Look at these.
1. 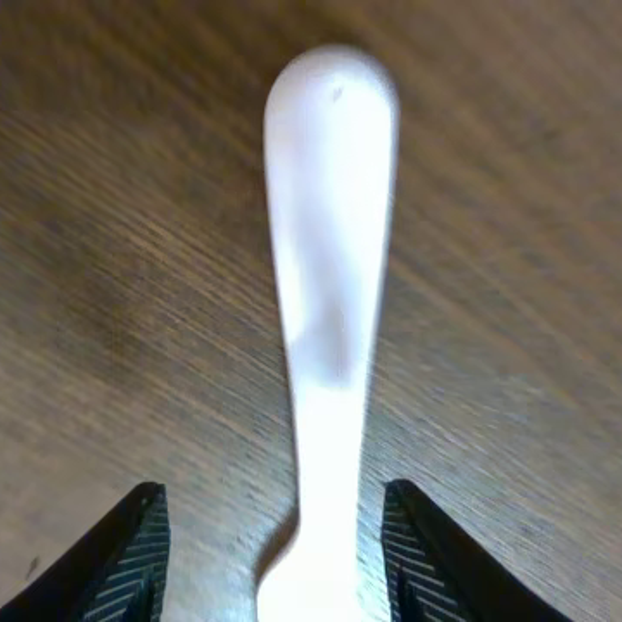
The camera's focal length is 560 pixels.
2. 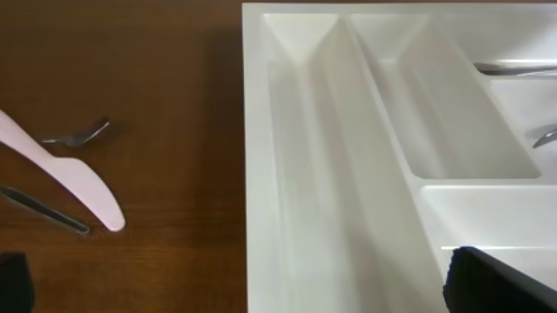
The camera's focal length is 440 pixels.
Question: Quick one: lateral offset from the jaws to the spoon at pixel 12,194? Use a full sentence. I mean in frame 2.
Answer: The sideways correction needed to align the end effector with the spoon at pixel 12,194 is 15.8 cm left.

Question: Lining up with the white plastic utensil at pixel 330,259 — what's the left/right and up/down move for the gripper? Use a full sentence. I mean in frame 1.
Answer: The end effector points straight at the white plastic utensil at pixel 330,259 after shifting 1.0 cm right and 3.5 cm up.

